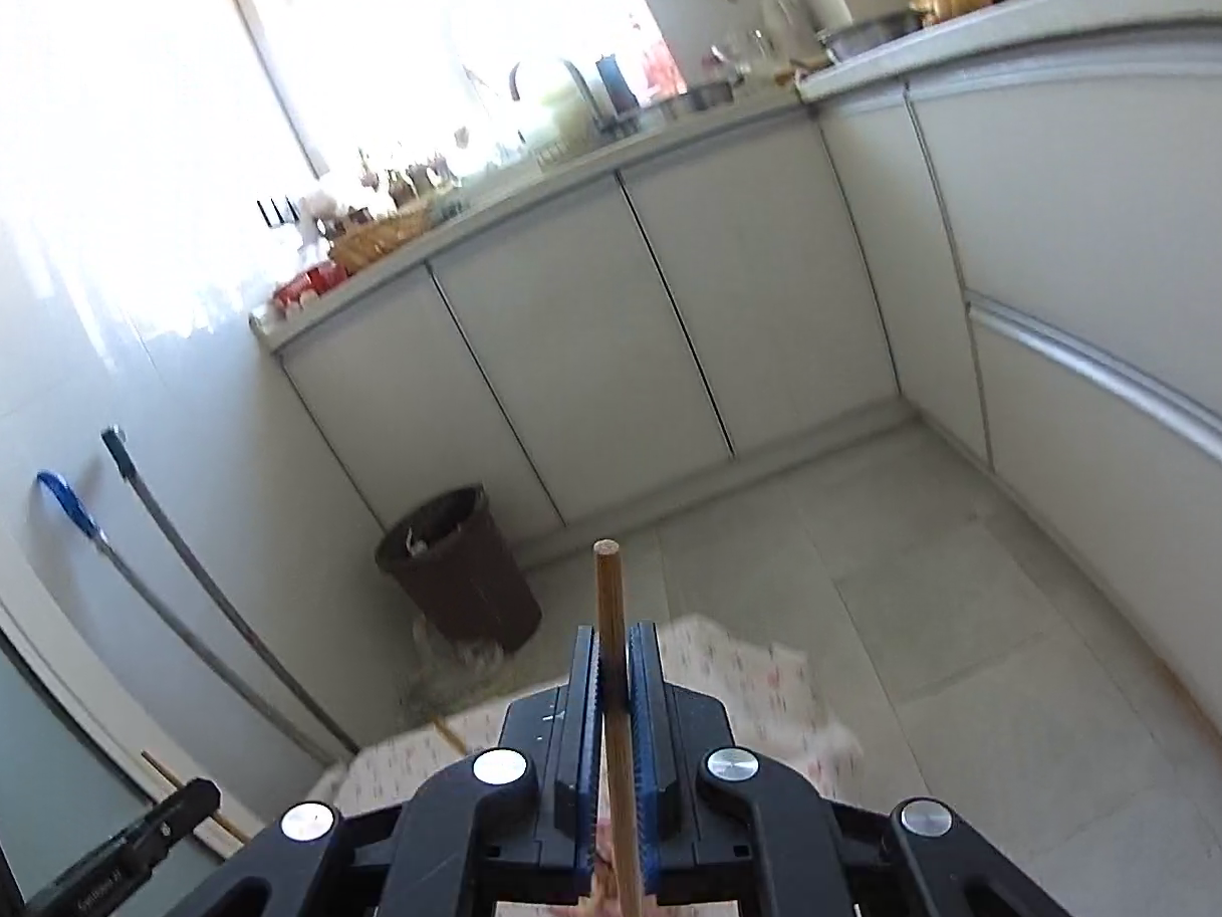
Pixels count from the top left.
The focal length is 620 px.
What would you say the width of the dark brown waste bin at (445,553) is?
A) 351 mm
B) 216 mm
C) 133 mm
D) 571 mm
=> B
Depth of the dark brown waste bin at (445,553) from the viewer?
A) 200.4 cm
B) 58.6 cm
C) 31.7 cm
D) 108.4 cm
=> D
